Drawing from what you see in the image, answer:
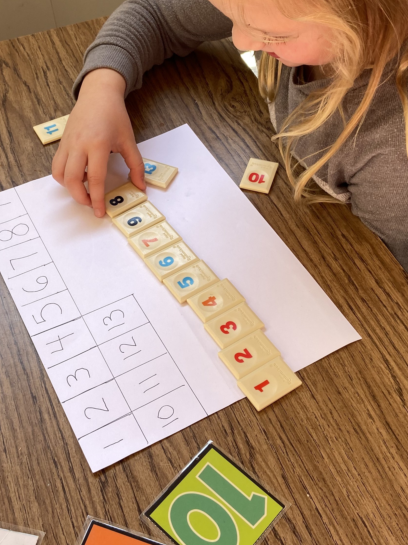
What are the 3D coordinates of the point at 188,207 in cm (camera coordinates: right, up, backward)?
(-2, 7, -67)

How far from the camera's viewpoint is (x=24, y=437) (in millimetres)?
513

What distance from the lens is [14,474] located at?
49cm

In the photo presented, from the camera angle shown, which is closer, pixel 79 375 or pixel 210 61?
pixel 79 375

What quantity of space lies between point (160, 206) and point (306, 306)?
19cm

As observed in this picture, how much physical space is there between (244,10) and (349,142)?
0.58 feet

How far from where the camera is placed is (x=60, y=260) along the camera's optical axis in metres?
0.63

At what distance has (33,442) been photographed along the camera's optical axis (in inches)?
20.1

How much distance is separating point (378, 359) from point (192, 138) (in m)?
0.33

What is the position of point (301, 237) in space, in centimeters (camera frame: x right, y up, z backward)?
(9, 3, -64)

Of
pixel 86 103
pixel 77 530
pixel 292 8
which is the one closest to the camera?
pixel 77 530

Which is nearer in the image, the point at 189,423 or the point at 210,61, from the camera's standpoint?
the point at 189,423

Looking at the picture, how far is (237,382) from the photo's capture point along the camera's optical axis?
54 centimetres

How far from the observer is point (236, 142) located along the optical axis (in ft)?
2.38

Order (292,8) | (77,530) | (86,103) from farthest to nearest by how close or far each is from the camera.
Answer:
(86,103), (292,8), (77,530)

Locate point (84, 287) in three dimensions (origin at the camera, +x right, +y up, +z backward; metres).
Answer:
(-0.11, -0.01, -0.61)

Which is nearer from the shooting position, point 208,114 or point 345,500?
point 345,500

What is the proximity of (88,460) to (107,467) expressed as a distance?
2 centimetres

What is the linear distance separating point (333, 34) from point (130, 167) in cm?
25

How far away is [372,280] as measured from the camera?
1.96 feet

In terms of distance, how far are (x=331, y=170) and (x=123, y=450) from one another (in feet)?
1.17

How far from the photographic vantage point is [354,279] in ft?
1.97

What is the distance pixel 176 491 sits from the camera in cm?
48
